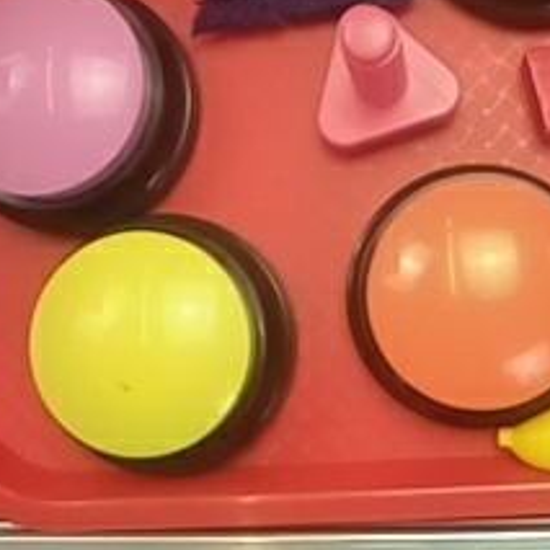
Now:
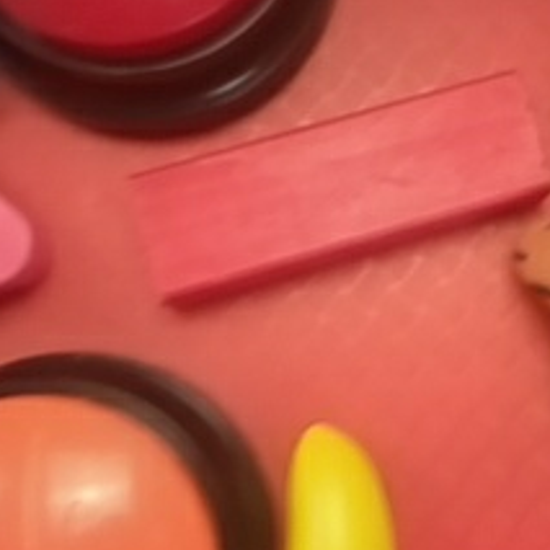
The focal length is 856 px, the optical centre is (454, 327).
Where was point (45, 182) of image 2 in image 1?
[456, 54]
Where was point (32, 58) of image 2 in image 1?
out of view
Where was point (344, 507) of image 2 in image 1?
out of view
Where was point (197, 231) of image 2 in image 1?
out of view
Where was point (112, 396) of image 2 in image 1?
[530, 184]
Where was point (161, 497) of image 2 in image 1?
out of view
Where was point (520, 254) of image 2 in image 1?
out of view
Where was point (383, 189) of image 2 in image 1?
out of view
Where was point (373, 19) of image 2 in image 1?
out of view
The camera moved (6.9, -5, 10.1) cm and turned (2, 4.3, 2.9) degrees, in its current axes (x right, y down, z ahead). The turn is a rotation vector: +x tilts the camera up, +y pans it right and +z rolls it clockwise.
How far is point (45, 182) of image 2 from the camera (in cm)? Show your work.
Same point in image 1: (456, 54)
Lens distortion: too large to triangulate
Depth by eye ≈ 19.6 cm
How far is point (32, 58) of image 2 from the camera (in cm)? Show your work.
Same point in image 1: out of view, so can't triangulate
Depth by eye ≈ 17.5 cm
